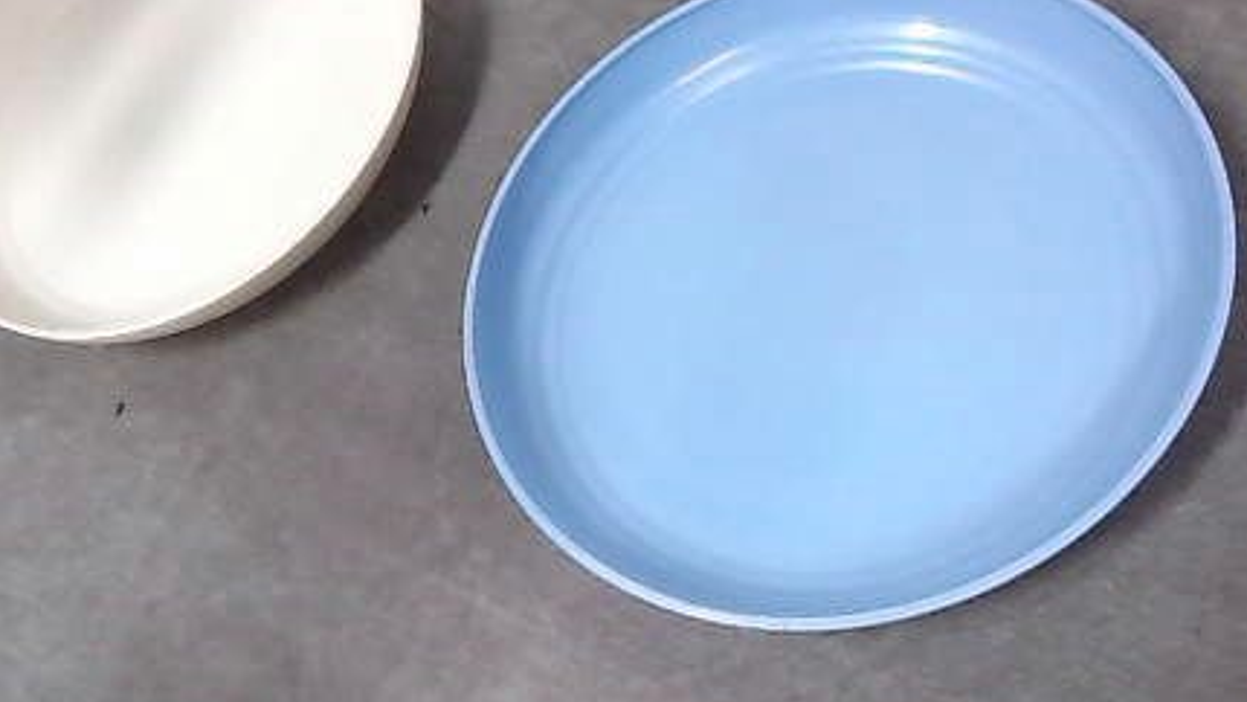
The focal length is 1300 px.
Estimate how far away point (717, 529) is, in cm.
35.1
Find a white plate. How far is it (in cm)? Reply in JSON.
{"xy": [166, 100], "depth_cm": 46.6}
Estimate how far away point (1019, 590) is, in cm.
32.8
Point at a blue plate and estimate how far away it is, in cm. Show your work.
Position in the image: (851, 288)
Opposite edges: (468, 291), (1231, 291)
Span in pixels = 1231 - 468 = 763 px
Actual span ≈ 19.8 cm
Distance = focal length · actual span / span in pixels = 1300 · 19.8 / 763 = 33.7 cm
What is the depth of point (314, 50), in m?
0.45
